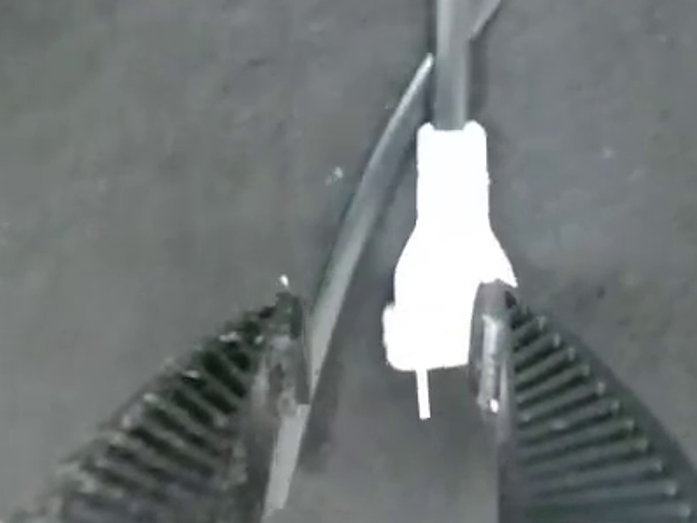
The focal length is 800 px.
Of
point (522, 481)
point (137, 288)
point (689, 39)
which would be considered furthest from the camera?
point (137, 288)

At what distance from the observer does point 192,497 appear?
0.091 meters

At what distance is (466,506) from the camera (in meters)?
0.161

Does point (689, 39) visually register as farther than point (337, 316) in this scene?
No

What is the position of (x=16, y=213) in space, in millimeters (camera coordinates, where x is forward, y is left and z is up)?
(133, 54, 8)

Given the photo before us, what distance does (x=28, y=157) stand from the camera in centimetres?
12.8

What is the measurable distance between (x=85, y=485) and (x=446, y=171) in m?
0.066

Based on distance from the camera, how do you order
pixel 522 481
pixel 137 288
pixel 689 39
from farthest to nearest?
pixel 137 288
pixel 689 39
pixel 522 481

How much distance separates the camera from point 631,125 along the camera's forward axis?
0.119 metres

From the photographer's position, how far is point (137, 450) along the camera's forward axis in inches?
3.80

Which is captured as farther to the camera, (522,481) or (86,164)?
(86,164)

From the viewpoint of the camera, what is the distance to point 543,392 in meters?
0.104

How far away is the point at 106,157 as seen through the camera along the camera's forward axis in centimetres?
12.7

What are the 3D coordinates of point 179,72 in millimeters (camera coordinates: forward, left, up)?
(119, 25, 28)

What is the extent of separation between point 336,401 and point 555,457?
62mm

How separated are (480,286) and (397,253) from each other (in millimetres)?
15

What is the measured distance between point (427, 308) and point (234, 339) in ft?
0.107

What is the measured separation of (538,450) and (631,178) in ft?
0.166

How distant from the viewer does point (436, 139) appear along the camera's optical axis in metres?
0.120

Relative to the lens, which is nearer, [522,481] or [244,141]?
[522,481]

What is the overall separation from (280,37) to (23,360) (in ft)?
0.254

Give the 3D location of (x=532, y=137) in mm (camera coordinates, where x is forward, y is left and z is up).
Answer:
(121, -28, 19)

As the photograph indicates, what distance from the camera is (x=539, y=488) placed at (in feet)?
0.294
